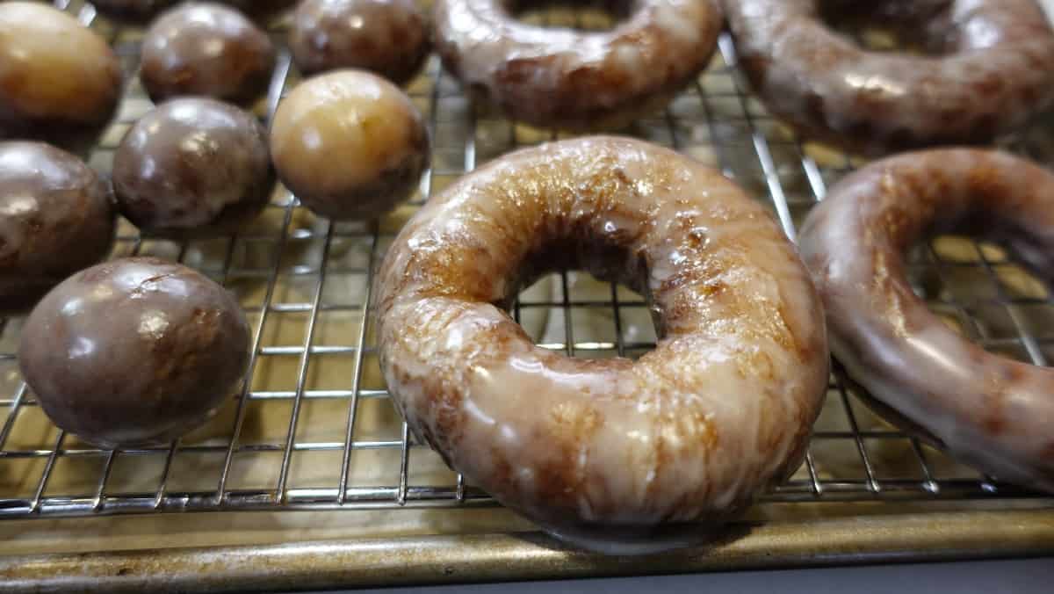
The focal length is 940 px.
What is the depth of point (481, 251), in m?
0.215
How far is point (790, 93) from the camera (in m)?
0.274
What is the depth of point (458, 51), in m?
0.275
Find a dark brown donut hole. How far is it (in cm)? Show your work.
Location: (193, 170)
Opposite edges: (115, 184), (269, 155)
Span in pixels = √((269 - 115)² + (184 - 155)²) = 157 px
Physical span ≈ 4.0 cm
Distance from the camera = focal length × physical span / span in pixels = 940 × 4.0 / 157 = 23.9 cm
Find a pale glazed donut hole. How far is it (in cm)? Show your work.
Location: (349, 145)
Opposite edges: (273, 121), (423, 168)
Span in pixels = √((423 - 273)² + (168 - 121)²) = 157 px
Physical span ≈ 4.1 cm
Distance from the camera = focal length × physical span / span in pixels = 940 × 4.1 / 157 = 24.5 cm
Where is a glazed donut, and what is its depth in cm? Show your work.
Location: (605, 406)
Opposite edges: (386, 254), (811, 425)
Span in pixels = √((811 - 386)² + (425 - 254)²) = 458 px
Physical span ≈ 9.6 cm
Distance from the camera = focal length × physical span / span in pixels = 940 × 9.6 / 458 = 19.7 cm
